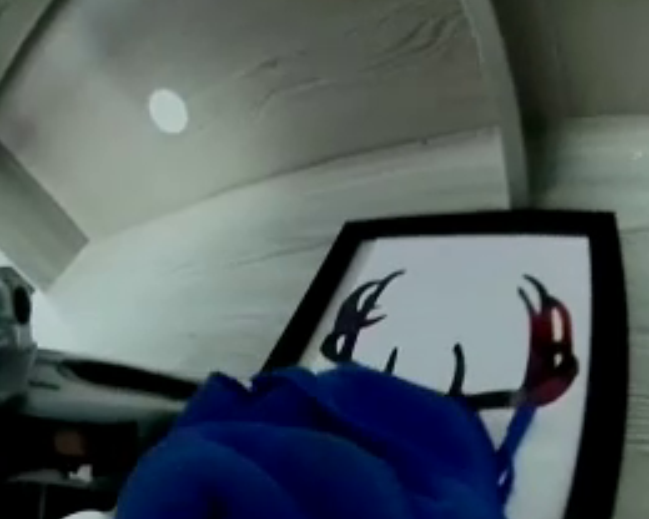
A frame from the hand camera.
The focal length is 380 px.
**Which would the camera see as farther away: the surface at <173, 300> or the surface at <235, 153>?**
surface at <235, 153>

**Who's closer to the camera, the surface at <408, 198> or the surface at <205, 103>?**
surface at <408, 198>

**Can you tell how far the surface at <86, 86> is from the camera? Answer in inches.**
15.2

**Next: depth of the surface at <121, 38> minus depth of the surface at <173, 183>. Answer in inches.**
-4.9

